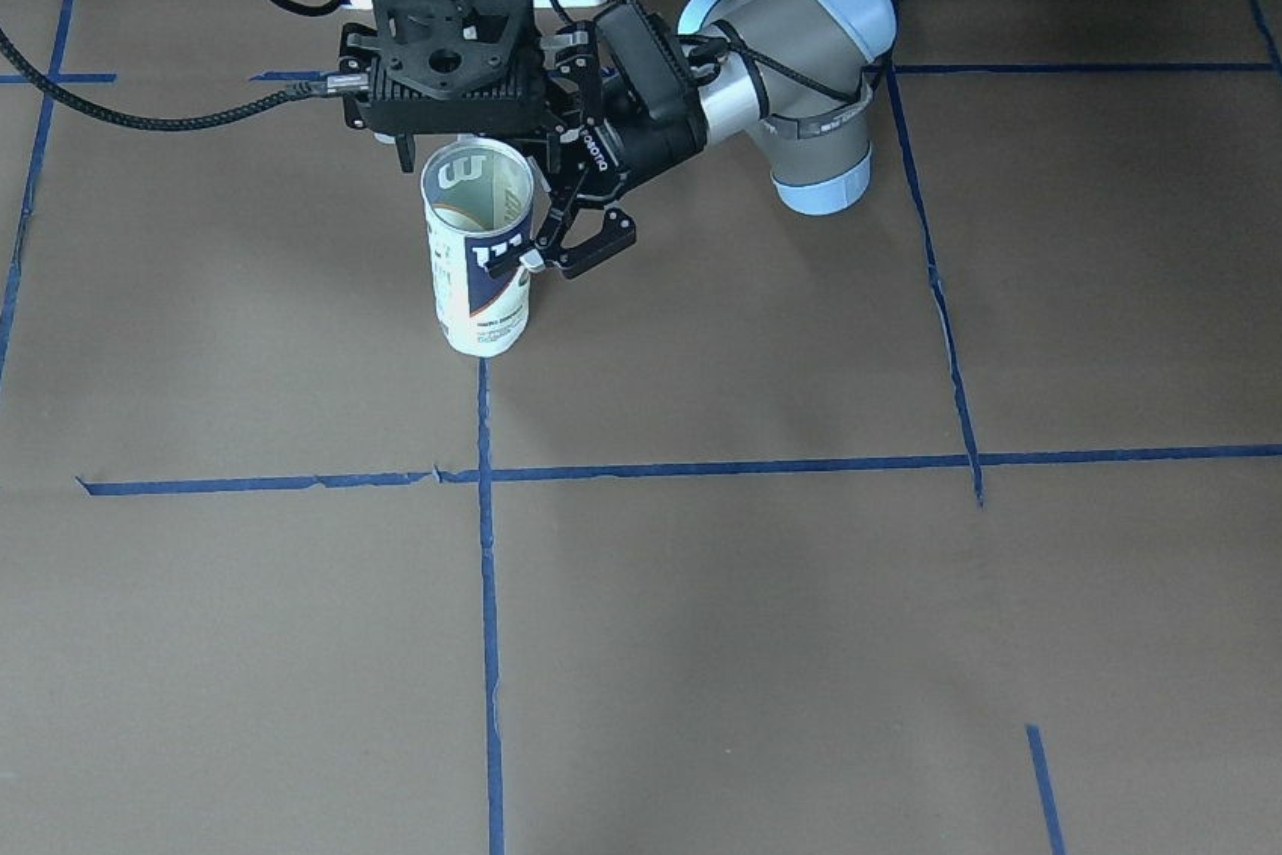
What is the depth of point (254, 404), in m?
0.850
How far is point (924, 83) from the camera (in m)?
1.020
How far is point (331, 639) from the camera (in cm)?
77.9
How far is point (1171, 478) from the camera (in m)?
0.861
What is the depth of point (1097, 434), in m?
0.874
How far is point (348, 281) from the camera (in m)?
0.901
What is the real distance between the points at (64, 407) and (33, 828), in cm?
31.1
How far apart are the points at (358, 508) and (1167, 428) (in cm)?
67.6
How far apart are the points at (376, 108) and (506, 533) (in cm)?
42.2
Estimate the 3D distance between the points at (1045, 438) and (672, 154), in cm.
42.4
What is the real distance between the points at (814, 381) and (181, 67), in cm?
64.8
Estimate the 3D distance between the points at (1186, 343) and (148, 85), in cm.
96.5
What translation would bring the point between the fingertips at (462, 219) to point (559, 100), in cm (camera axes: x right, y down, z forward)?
6.7, -5.7, -10.9
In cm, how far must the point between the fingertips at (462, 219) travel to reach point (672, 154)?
15.2
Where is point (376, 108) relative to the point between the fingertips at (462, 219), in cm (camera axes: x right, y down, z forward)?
-1.8, -2.1, -24.4
